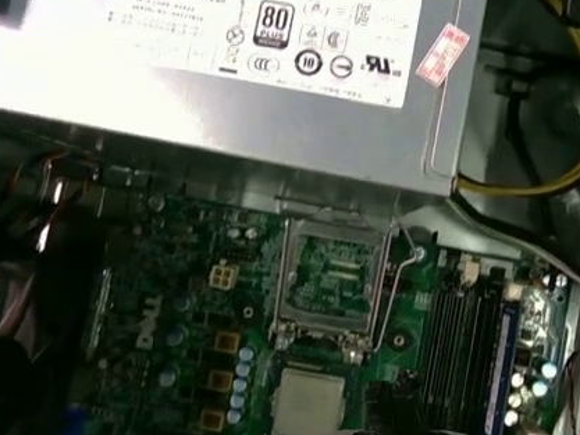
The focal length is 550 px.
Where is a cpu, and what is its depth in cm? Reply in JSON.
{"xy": [310, 402], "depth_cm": 26.1}
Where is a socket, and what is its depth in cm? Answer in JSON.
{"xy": [333, 277], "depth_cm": 27.1}
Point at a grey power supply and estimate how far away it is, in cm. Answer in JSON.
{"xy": [194, 14], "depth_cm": 13.7}
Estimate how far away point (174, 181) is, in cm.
27.5
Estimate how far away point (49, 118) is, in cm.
13.5
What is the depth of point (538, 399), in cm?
26.3
